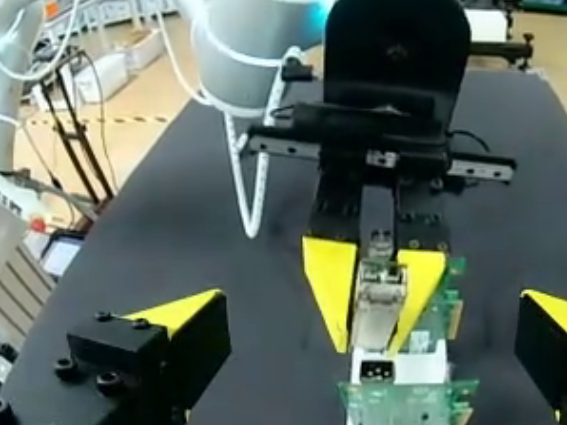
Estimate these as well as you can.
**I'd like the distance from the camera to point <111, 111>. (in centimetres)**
271.5

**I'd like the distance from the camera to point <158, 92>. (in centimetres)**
273.6

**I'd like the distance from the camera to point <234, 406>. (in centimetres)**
32.0

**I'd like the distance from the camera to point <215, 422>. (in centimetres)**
31.2

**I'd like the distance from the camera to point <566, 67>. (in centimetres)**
199.5

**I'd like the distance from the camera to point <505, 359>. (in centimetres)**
28.9

